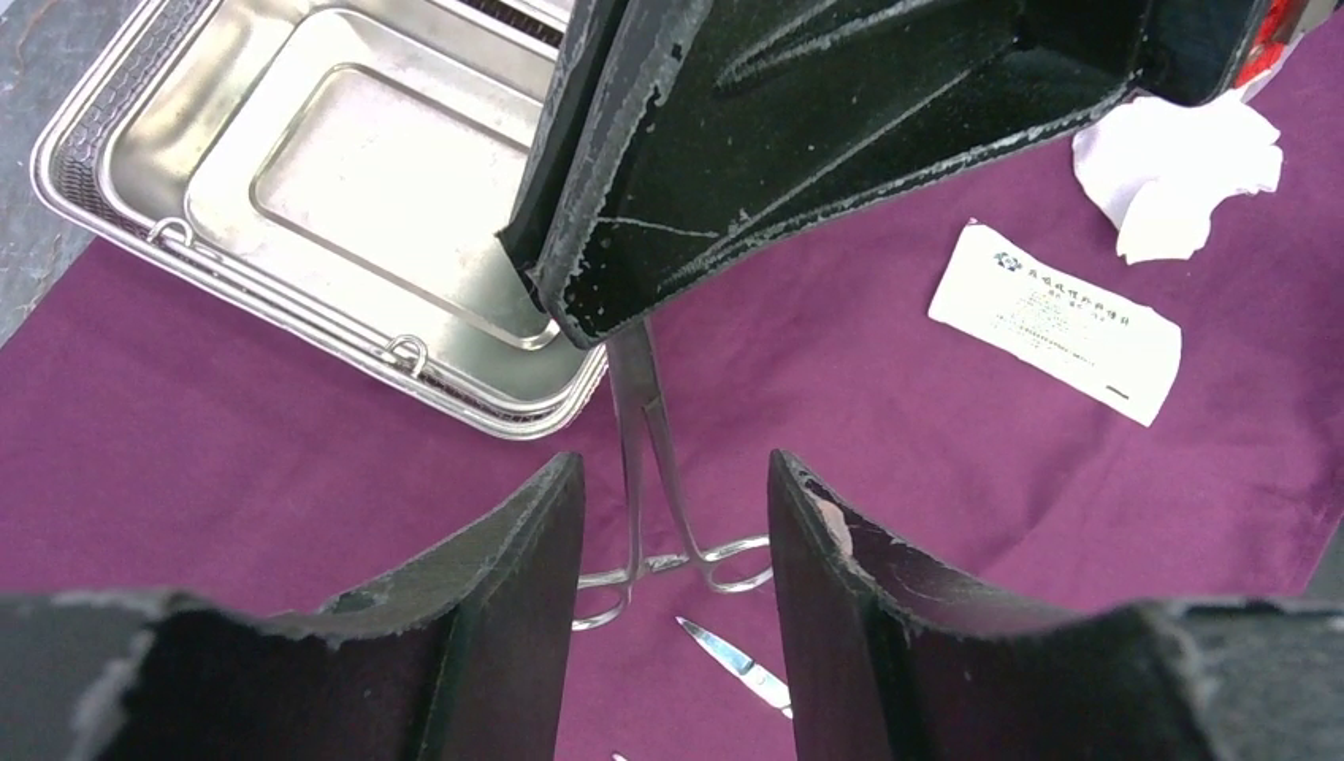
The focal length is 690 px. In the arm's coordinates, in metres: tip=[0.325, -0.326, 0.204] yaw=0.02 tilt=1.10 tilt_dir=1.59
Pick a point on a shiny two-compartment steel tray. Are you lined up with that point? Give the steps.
Shiny two-compartment steel tray: pixel (287, 141)
Spot straight below the gripper: (672, 505)
Error right in the picture ≈ -0.197 m
Error up in the picture ≈ 0.183 m
Picture right, in the arm's axes = (cos(yaw), sin(yaw)) = (cos(0.02), sin(0.02)) = (1.000, 0.020)
Picture up, in the arm's axes = (-sin(yaw), cos(yaw)) = (-0.020, 1.000)
Move = error right × picture right + error up × picture up = -0.197 × (1.000, 0.020) + 0.183 × (-0.020, 1.000) = (-0.201, 0.179) m
Target = tip + move = (0.325, -0.326) + (-0.201, 0.179) = (0.124, -0.147) m
Distance to move = √((-0.201)² + 0.179²) = 0.269 m
Lined up (within 0.02 m)? 0.269 ≥ 0.02, so no
